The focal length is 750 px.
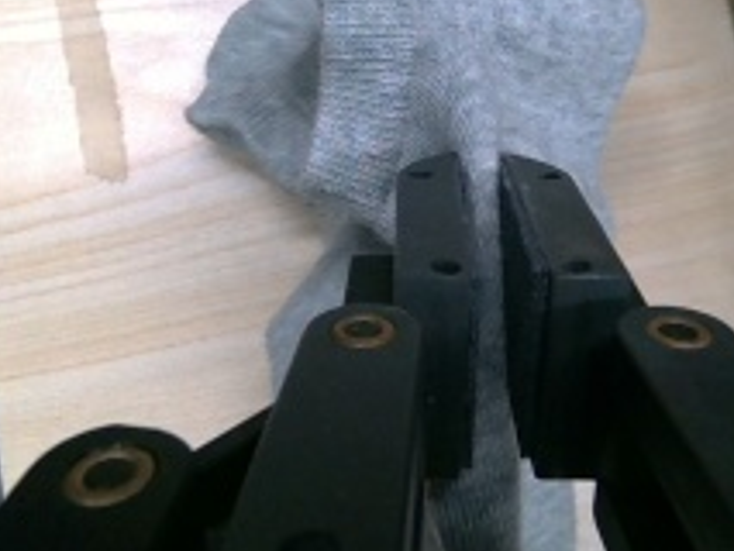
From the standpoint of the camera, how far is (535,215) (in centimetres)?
9.4

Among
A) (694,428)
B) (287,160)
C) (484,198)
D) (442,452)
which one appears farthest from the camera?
(287,160)

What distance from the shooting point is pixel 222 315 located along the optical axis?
0.169 m

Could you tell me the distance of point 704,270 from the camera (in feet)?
0.553

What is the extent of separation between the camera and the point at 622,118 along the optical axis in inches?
6.73

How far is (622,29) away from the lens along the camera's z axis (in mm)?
134

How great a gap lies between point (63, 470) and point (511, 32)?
99 mm

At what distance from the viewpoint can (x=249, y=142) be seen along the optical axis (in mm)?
160

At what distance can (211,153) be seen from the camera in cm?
17.2

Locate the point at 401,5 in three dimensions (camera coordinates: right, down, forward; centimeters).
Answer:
(0.6, -4.4, 11.9)

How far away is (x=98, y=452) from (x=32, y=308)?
0.115m

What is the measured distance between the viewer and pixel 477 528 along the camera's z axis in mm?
101

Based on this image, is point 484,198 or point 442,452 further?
point 484,198

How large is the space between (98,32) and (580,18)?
11.0 cm

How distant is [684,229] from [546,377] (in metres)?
0.103

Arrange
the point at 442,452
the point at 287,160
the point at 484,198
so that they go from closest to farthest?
the point at 442,452, the point at 484,198, the point at 287,160

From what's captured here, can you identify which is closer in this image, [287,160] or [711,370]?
[711,370]

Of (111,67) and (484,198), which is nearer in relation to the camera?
(484,198)

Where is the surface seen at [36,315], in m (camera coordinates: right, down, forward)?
(-0.072, 0.008, 0.170)

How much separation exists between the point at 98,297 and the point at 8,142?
41 millimetres

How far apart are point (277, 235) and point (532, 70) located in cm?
7.0

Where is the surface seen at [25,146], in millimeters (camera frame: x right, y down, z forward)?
(-76, -29, 172)

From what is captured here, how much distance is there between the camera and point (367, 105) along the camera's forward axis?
0.124 meters
